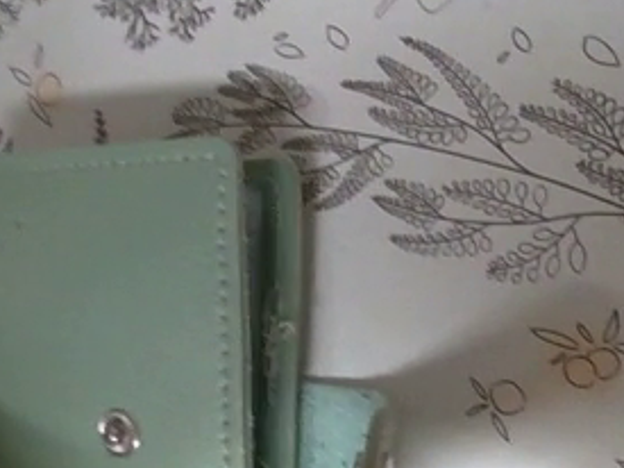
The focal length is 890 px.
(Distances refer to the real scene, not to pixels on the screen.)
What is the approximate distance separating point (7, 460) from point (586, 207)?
122 mm

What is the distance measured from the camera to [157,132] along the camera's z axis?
0.183 m

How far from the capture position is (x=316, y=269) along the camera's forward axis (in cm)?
16.4

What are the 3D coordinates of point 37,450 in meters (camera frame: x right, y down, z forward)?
(-0.054, 0.042, 0.173)

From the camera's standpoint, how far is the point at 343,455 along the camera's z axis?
15.8 cm

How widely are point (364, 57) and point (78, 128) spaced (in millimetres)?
69

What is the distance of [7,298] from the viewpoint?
17.7 cm

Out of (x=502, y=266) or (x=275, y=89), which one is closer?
(x=502, y=266)

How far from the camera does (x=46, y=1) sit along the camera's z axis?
0.654 ft

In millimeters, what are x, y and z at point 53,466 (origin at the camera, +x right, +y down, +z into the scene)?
(-50, 45, 171)

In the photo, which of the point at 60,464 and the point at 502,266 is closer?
the point at 502,266

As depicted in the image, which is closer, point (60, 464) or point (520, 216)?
point (520, 216)

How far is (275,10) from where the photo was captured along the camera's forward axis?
0.171m

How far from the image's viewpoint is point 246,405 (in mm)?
153

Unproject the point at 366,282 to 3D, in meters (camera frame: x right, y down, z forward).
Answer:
(0.010, 0.009, 0.159)

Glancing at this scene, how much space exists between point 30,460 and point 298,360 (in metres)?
0.058

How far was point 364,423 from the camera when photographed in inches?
6.14

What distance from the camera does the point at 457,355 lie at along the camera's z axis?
15.0cm

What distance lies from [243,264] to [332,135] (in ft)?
0.097

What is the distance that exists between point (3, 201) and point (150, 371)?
50mm

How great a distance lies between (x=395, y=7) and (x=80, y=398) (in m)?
0.093
